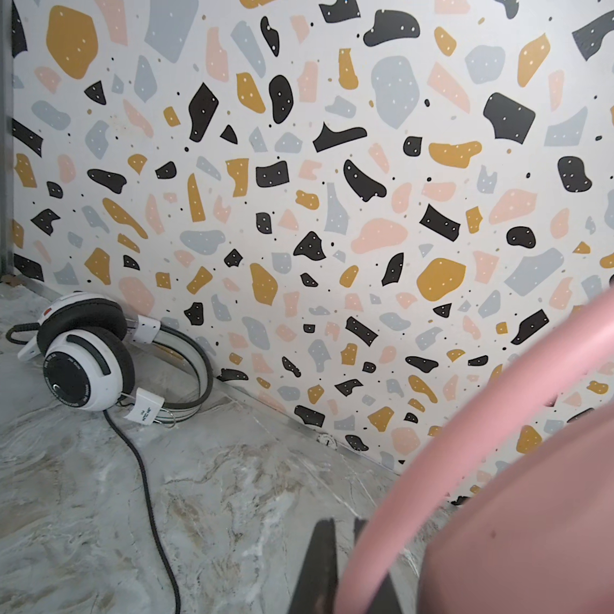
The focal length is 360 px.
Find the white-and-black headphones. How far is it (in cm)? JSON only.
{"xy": [83, 325], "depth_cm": 44.7}
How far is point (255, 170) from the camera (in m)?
0.453
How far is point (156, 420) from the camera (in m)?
0.474
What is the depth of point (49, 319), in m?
0.433
